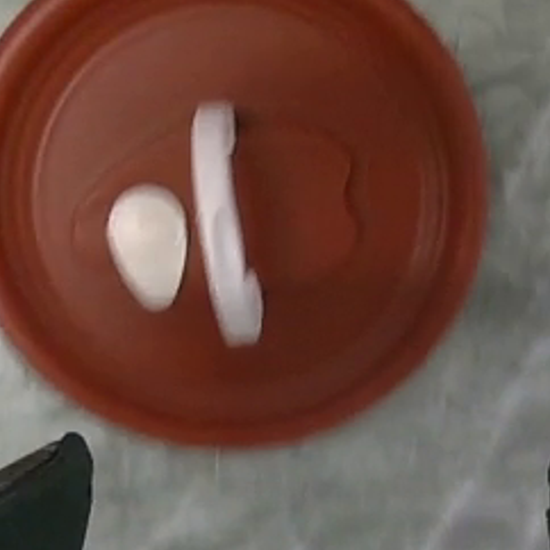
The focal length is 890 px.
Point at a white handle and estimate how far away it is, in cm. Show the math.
Pixel: (235, 292)
Edges: (206, 106), (242, 344)
Span in pixels = √((242 − 206)² + (344 − 106)²) = 241 px
Actual span ≈ 4.7 cm
Depth = focal length × actual span ÷ span in pixels = 890 × 4.7 ÷ 241 = 17.4 cm
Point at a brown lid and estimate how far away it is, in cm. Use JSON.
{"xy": [357, 155], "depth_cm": 19.4}
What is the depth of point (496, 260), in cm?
22.5
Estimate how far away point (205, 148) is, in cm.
16.7
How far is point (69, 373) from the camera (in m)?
0.196
